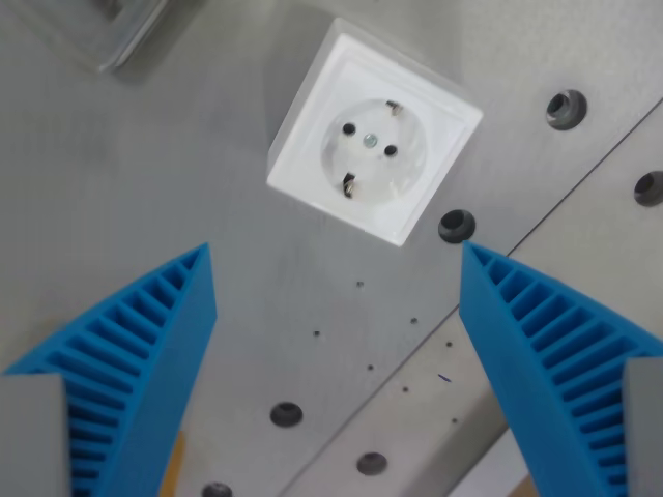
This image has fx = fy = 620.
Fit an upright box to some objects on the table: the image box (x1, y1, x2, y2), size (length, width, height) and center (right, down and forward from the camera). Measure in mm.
- white power socket: [267, 19, 483, 245]; [63, 61, 52]; [14, -49, 254] mm

